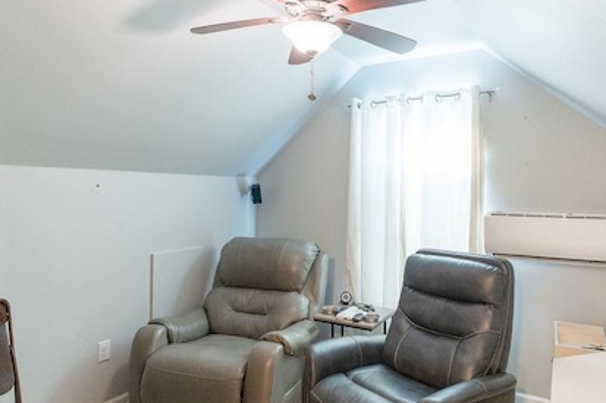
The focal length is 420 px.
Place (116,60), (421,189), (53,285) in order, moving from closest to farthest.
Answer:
(116,60), (53,285), (421,189)

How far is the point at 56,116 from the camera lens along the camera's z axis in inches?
88.0

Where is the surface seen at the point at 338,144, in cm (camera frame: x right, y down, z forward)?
(30, -48, 352)

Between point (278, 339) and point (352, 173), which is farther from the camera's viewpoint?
point (352, 173)

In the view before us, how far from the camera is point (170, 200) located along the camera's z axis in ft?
10.8

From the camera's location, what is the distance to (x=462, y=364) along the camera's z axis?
6.81 feet

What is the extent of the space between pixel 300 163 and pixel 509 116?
5.64 feet

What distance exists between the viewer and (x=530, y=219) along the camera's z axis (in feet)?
8.41

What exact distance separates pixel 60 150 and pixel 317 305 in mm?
1966

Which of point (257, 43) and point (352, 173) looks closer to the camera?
point (257, 43)

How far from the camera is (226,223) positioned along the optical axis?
12.4 ft

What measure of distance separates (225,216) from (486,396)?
255 cm

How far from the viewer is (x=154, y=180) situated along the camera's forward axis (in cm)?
317

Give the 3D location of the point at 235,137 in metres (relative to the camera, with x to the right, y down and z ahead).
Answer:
(-0.51, -0.50, 3.30)

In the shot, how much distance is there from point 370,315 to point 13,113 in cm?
232

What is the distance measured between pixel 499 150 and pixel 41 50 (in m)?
2.69

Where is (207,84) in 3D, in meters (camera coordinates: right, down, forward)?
(-0.58, -0.73, 2.65)

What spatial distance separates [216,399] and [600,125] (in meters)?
2.77

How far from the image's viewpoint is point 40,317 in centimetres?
251

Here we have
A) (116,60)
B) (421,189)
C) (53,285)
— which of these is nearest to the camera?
(116,60)

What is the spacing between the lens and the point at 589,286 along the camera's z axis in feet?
8.51

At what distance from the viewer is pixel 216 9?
2.14 m
